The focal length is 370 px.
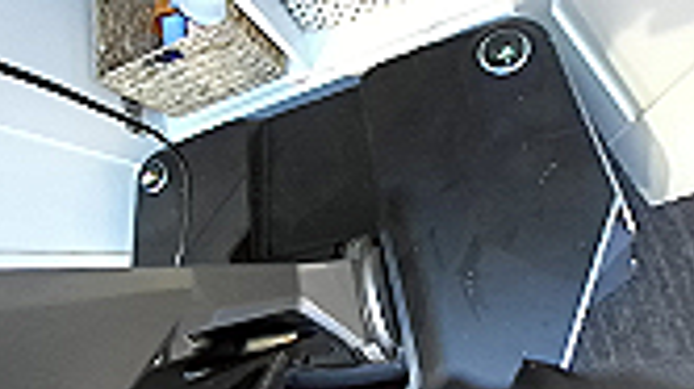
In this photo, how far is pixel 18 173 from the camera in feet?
1.80

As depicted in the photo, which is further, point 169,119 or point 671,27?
point 169,119

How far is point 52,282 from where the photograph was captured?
115mm

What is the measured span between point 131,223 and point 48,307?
2.213 feet

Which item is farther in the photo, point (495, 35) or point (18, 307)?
point (495, 35)

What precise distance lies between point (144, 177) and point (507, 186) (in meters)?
0.54

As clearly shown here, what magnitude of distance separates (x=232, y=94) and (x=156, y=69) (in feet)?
0.53

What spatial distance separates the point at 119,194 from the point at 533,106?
71.4cm

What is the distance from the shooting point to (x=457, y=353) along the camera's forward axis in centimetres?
36.8

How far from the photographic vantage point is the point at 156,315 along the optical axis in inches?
5.76

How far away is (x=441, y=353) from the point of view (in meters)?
0.37

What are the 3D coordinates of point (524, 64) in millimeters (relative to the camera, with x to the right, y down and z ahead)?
(204, -149, 425)

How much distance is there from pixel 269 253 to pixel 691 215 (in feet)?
2.10

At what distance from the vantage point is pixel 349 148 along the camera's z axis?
0.52 metres

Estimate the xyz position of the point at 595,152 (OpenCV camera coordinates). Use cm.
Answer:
(25.2, -4.2, 37.6)

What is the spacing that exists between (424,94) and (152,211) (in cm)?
45.4

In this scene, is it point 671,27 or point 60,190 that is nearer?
point 671,27

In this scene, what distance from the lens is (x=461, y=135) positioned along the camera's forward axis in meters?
0.43

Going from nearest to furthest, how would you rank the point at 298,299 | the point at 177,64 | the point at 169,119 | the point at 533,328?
the point at 298,299 → the point at 533,328 → the point at 177,64 → the point at 169,119

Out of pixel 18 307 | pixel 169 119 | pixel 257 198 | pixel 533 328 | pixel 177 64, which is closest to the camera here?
pixel 18 307

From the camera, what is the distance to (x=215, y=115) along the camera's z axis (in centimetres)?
82.0

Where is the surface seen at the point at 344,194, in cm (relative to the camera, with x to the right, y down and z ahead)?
(-0.3, 0.0, 49.7)

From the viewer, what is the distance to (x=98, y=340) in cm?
12.2
